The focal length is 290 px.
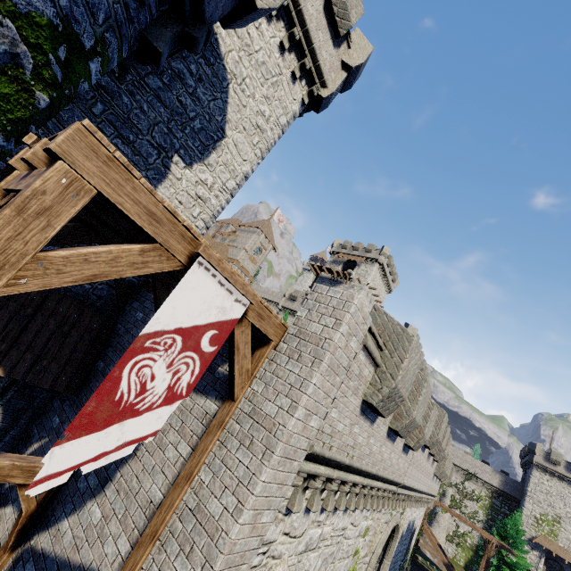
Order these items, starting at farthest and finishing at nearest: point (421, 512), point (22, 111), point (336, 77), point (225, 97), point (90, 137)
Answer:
point (421, 512)
point (336, 77)
point (225, 97)
point (22, 111)
point (90, 137)

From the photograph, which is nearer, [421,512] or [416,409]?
[416,409]

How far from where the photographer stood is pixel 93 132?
2.50m

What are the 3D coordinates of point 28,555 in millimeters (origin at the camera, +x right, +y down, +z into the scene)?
(-4527, 4763, 5039)

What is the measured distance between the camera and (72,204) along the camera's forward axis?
2.56 metres

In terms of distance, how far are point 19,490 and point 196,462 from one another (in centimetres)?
351

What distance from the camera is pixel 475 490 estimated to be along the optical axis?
5056 centimetres

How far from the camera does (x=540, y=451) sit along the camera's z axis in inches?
1859

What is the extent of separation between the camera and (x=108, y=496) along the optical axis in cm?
497

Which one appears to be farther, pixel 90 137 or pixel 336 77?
pixel 336 77

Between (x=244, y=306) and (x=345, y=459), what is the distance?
4.42 m

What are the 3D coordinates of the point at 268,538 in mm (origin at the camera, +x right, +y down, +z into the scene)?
(-320, 4904, 5535)

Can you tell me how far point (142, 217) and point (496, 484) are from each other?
6961cm

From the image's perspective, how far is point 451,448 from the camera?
54844 millimetres

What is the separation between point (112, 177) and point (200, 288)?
1.46 meters

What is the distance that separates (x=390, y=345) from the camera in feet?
21.4

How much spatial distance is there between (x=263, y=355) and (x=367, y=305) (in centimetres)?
4830

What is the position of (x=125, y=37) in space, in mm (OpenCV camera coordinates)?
(-2923, -4535, 5211)

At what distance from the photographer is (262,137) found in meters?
10.7

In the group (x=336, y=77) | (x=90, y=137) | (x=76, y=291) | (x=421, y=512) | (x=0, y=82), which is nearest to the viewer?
(x=90, y=137)

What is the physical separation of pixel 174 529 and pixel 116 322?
5.61 meters

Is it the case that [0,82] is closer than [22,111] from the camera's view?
Yes

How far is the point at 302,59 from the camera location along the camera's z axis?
36.7 feet
